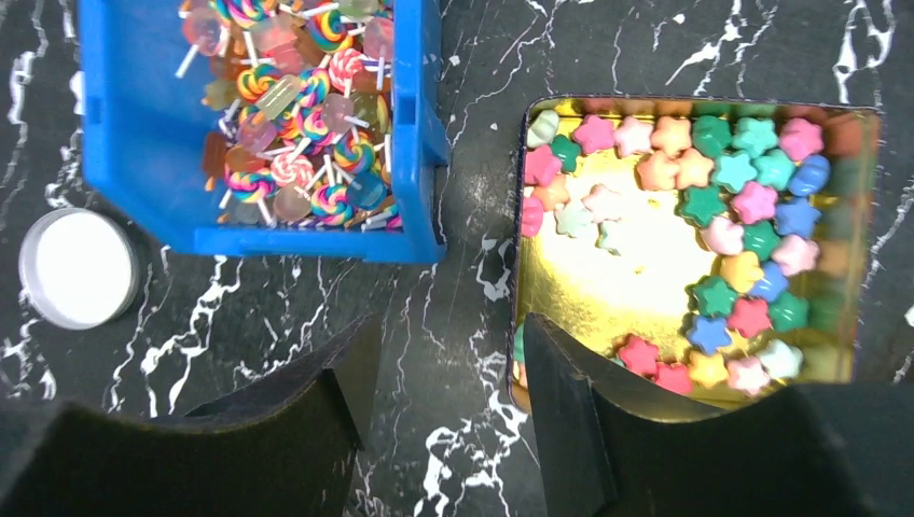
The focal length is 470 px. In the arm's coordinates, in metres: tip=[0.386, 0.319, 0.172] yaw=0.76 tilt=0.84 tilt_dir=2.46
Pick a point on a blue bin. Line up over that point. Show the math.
Blue bin: at (139, 139)
Going straight down, the gripper lands at: (486, 283)
Offset right in the image ≈ -0.160 m
Offset up in the image ≈ 0.077 m
Image right, in the arm's axes = (cos(yaw), sin(yaw)) = (cos(0.76), sin(0.76)) = (0.725, 0.689)
Image up, in the arm's axes = (-sin(yaw), cos(yaw)) = (-0.689, 0.725)
Move = offset right · image right + offset up · image up = -0.160 · (0.725, 0.689) + 0.077 · (-0.689, 0.725) = (-0.169, -0.054) m
New position = tip + move = (0.386, 0.319) + (-0.169, -0.054) = (0.217, 0.265) m
Length of the move = √((-0.169)² + (-0.054)²) = 0.177 m
Lined up already (within 0.02 m)? 0.177 ≥ 0.02, so no
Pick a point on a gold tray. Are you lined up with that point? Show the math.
Gold tray: at (648, 291)
Going straight down, the gripper lands at: (486, 283)
Offset right in the image ≈ 0.100 m
Offset up in the image ≈ -0.002 m
Image right, in the arm's axes = (cos(yaw), sin(yaw)) = (cos(0.76), sin(0.76)) = (0.725, 0.689)
Image up, in the arm's axes = (-sin(yaw), cos(yaw)) = (-0.689, 0.725)
Move = offset right · image right + offset up · image up = 0.100 · (0.725, 0.689) + (-0.002) · (-0.689, 0.725) = (0.074, 0.067) m
New position = tip + move = (0.386, 0.319) + (0.074, 0.067) = (0.460, 0.386) m
Length of the move = √(0.074² + 0.067²) = 0.100 m
Lined up (within 0.02 m)? 0.100 ≥ 0.02, so no
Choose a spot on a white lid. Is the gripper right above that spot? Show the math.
White lid: at (79, 267)
Going straight down, the gripper lands at: (486, 283)
Offset right in the image ≈ -0.291 m
Offset up in the image ≈ 0.010 m
Image right, in the arm's axes = (cos(yaw), sin(yaw)) = (cos(0.76), sin(0.76)) = (0.725, 0.689)
Image up, in the arm's axes = (-sin(yaw), cos(yaw)) = (-0.689, 0.725)
Move = offset right · image right + offset up · image up = -0.291 · (0.725, 0.689) + 0.010 · (-0.689, 0.725) = (-0.218, -0.193) m
New position = tip + move = (0.386, 0.319) + (-0.218, -0.193) = (0.168, 0.126) m
Length of the move = √((-0.218)² + (-0.193)²) = 0.291 m
Lined up (within 0.02 m)? 0.291 ≥ 0.02, so no
